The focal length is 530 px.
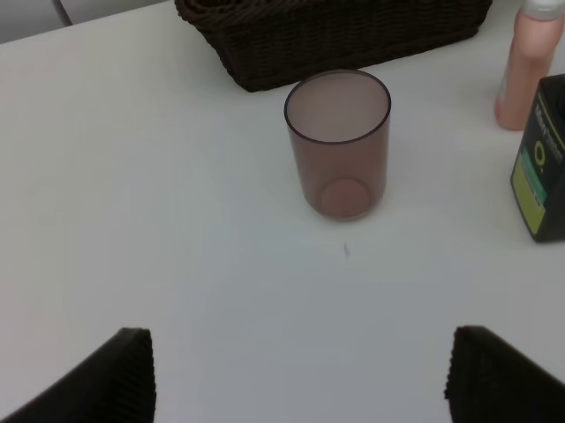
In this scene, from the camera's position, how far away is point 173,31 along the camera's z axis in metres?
0.547

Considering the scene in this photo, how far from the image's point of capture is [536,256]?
36.8 cm

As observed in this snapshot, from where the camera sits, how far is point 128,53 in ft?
1.751

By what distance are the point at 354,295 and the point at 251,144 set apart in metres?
0.164

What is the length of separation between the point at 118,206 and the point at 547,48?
33.2 cm

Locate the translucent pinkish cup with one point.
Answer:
(337, 142)

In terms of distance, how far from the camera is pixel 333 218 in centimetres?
40.0

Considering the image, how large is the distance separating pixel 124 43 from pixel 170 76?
2.95 inches

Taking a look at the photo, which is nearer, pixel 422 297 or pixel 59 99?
pixel 422 297

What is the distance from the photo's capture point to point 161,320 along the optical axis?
366 millimetres

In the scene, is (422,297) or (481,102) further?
(481,102)

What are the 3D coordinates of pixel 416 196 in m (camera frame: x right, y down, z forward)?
(0.097, -0.014, 0.405)

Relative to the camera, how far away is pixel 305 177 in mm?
368

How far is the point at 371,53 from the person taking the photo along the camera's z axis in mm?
477

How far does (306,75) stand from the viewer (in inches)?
18.92

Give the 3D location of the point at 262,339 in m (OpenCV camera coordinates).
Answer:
(-0.016, 0.082, 0.351)

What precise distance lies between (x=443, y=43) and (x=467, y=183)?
15.8 centimetres
